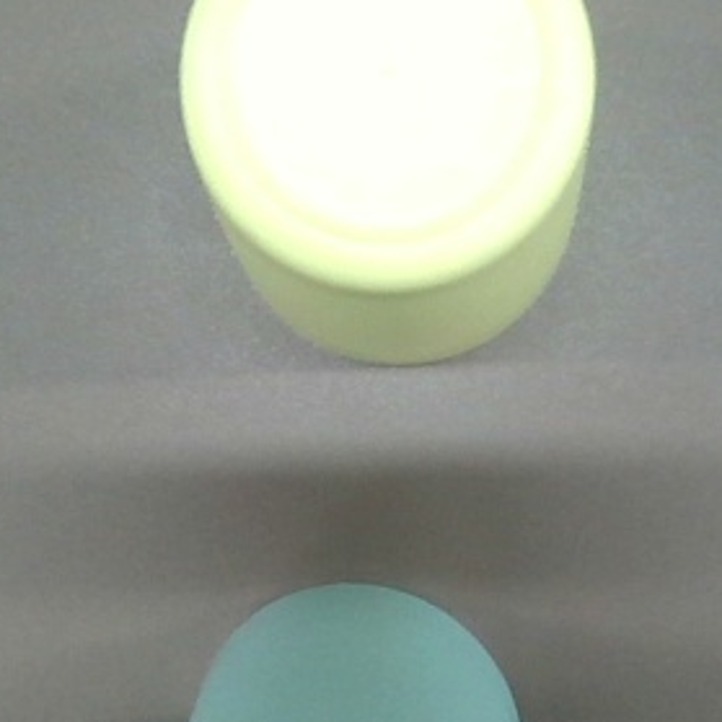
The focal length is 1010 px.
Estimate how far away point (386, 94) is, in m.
0.132
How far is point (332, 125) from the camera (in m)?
0.133
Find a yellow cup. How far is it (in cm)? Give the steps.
Location: (389, 53)
Edges: (185, 117), (591, 117)
Size in the image = 591 - 185 = 406 px
Physical size: about 5.5 cm
Depth = focal length * physical size / size in the image = 1010 * 5.5 / 406 = 13.7 cm
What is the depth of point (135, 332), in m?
0.219
